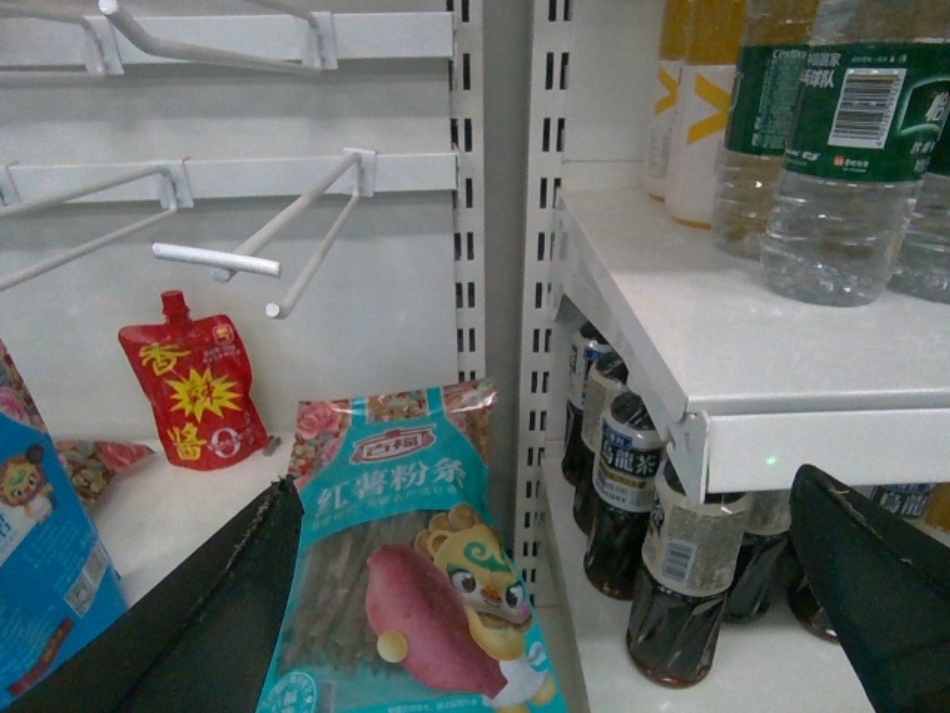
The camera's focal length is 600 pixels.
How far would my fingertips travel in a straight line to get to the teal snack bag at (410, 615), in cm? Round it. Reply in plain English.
Straight-line range from the fingertips to the teal snack bag at (410, 615): 30 centimeters.
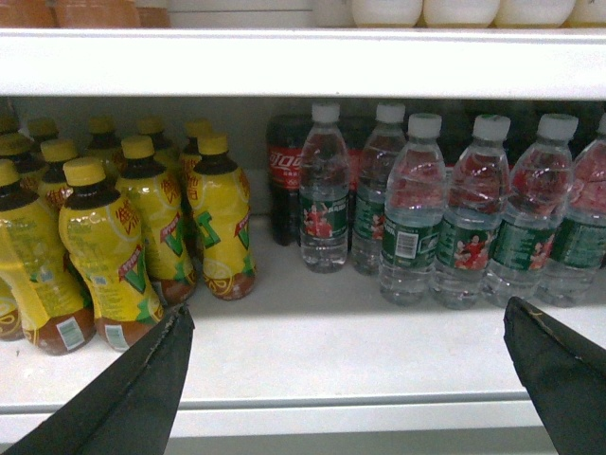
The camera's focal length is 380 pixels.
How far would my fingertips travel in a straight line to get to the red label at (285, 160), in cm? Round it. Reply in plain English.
Straight-line range from the fingertips to the red label at (285, 160): 41 centimeters.
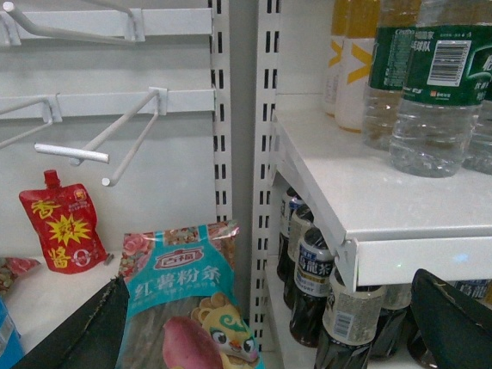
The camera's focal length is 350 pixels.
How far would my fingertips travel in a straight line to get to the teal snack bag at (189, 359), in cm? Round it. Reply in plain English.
Straight-line range from the fingertips to the teal snack bag at (189, 359): 30 centimeters.
